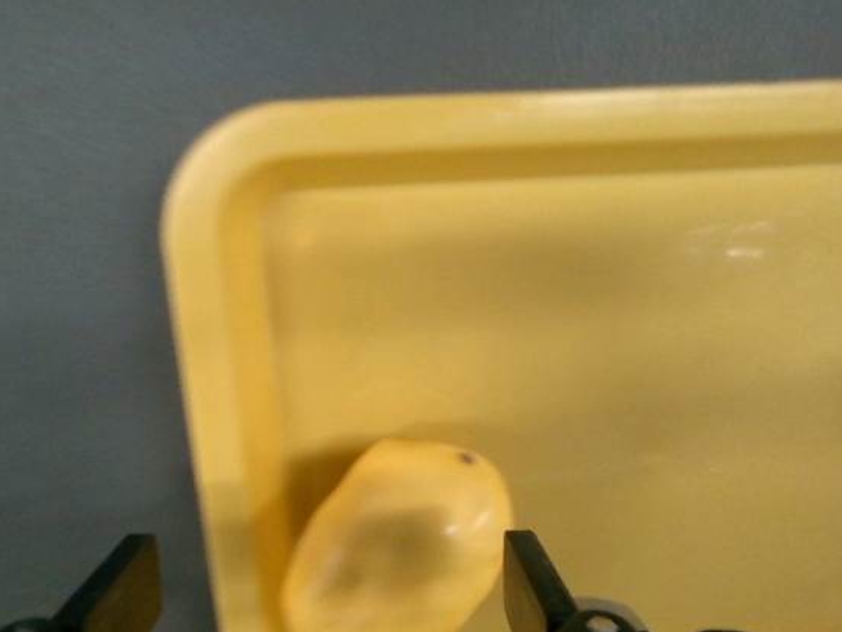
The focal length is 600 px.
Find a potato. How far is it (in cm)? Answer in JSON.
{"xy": [398, 554], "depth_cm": 17.8}
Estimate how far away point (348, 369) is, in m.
0.212
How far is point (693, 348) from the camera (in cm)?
22.4
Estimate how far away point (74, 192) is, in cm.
19.1
